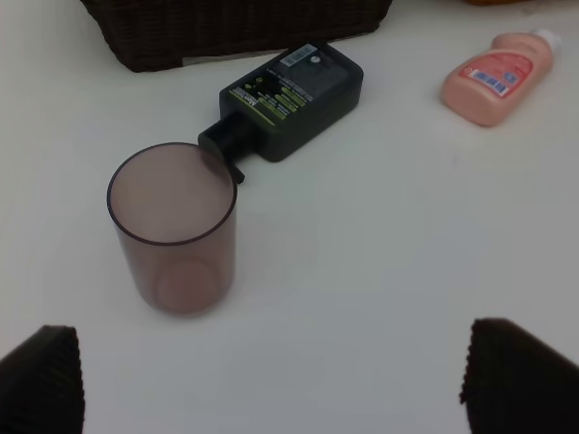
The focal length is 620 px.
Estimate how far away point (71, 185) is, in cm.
45.9
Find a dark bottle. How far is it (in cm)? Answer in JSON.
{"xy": [286, 99], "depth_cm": 45.8}
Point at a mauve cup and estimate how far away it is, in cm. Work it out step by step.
Pixel: (173, 223)
Endpoints: (172, 143), (172, 315)
Apparent size = 315 - 143 = 172 px
Real size ≈ 10.8 cm
Distance = focal length * real size / apparent size = 620 * 10.8 / 172 = 38.9 cm
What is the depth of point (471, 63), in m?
0.499
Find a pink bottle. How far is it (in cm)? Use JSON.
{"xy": [492, 79], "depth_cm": 47.9}
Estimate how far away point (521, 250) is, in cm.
42.6
